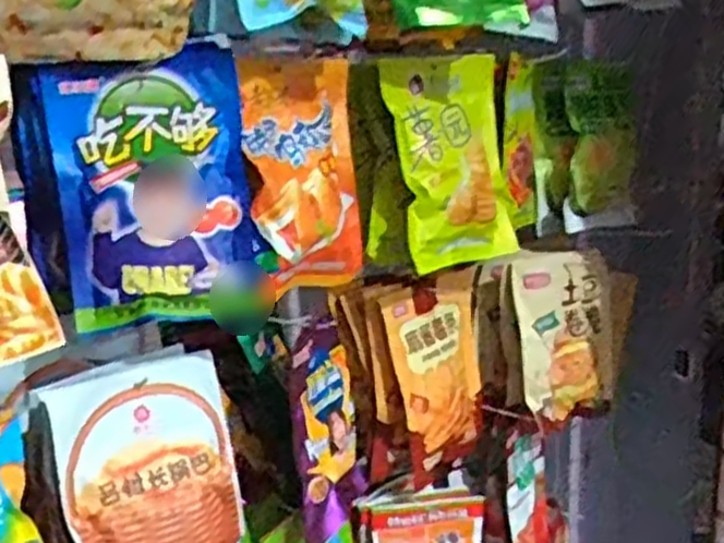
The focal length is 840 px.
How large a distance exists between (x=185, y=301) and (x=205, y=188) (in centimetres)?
9.7

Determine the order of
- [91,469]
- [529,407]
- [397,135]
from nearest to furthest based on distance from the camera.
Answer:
[91,469] → [397,135] → [529,407]

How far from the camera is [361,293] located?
99.3cm

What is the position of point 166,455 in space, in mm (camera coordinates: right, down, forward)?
(-169, 159, 739)

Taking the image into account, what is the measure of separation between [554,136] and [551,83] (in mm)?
73

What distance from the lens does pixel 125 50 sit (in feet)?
2.24

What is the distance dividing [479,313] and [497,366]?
0.255 feet

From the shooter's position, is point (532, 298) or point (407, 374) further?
point (532, 298)

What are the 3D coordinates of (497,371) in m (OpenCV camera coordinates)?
(0.187, 0.137, 1.150)

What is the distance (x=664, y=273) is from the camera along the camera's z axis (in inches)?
45.90

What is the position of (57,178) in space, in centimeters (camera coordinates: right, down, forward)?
(-25.3, -7.7, 71.2)

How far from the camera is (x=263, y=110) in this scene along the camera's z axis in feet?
2.66

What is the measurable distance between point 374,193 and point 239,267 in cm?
27.1

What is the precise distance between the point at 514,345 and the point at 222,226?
54.7 cm

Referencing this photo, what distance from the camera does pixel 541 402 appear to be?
1092 mm

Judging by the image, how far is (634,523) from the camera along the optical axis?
1.50 m

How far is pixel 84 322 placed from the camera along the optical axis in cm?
71.7

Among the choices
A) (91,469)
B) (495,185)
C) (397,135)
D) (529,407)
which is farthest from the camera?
(529,407)

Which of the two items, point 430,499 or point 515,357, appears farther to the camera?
point 515,357

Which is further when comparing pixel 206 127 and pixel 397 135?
pixel 397 135

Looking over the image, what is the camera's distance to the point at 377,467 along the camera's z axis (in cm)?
101.5

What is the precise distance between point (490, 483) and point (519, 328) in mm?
207

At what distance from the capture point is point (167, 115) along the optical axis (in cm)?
71.4
